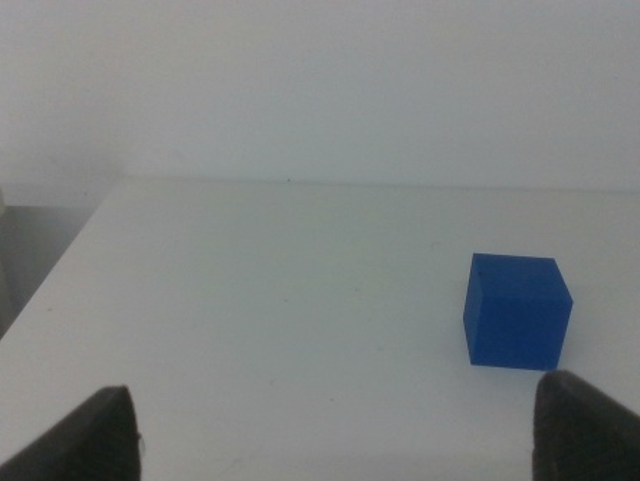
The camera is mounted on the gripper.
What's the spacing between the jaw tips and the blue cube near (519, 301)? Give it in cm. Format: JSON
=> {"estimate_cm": 26.7}
